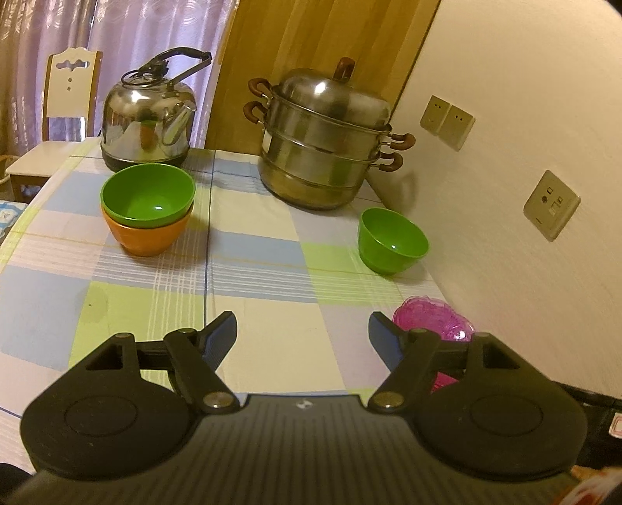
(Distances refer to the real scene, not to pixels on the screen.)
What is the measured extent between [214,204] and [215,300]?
0.797 feet

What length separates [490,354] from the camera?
0.080 metres

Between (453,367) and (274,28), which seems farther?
(274,28)

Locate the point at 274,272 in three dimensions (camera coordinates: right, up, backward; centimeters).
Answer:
(-4.8, -4.2, -47.3)

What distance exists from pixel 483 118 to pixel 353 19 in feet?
1.357

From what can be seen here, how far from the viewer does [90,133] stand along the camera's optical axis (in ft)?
3.992

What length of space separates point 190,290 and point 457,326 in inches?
17.05

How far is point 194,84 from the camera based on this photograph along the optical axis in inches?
50.31

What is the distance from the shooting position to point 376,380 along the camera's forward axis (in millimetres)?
365

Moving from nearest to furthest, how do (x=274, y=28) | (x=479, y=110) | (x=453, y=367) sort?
(x=453, y=367)
(x=479, y=110)
(x=274, y=28)

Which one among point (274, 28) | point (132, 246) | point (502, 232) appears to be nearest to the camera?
point (132, 246)

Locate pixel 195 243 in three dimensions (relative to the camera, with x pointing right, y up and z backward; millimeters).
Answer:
(-182, 6, -468)

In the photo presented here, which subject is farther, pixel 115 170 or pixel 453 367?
pixel 115 170

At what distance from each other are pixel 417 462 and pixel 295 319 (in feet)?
1.247

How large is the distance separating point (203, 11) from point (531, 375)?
5.451 ft

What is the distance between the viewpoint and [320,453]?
45 mm

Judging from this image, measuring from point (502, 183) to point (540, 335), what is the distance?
283mm

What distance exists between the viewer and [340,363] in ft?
1.226

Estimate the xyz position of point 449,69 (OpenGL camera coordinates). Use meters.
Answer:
(0.363, 0.441, -0.556)

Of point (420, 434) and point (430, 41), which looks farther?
point (430, 41)

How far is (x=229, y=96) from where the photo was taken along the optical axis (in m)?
0.660

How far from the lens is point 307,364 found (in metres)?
0.360

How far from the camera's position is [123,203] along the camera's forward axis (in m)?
0.404
